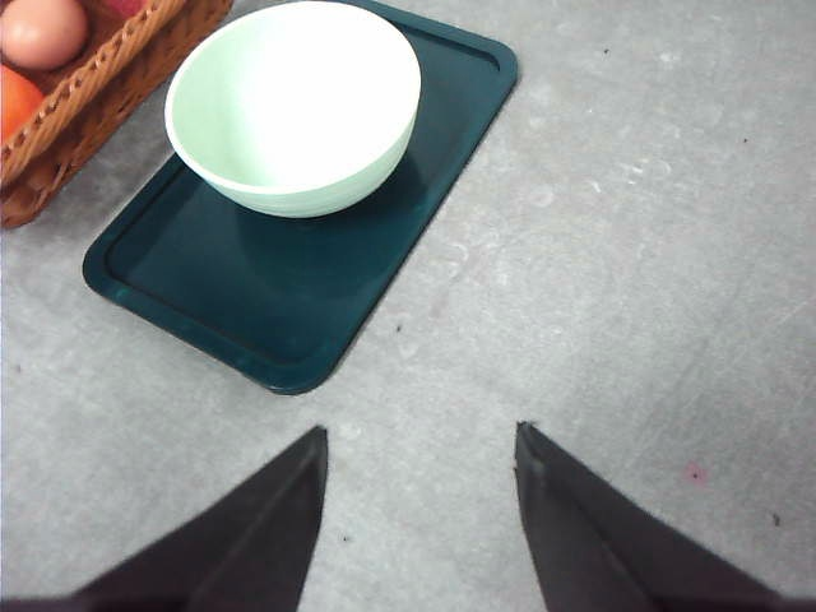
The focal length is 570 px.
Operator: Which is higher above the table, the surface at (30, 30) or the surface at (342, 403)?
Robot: surface at (30, 30)
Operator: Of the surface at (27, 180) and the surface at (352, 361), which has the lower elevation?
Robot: surface at (352, 361)
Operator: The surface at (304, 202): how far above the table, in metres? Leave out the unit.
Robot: 0.050
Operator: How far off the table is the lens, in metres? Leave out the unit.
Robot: 0.282
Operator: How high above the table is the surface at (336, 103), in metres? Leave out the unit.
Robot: 0.018
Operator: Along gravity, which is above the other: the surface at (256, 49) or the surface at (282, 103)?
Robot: surface at (256, 49)
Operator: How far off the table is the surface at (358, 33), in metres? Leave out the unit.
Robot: 0.052
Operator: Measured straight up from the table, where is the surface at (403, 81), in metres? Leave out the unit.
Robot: 0.052
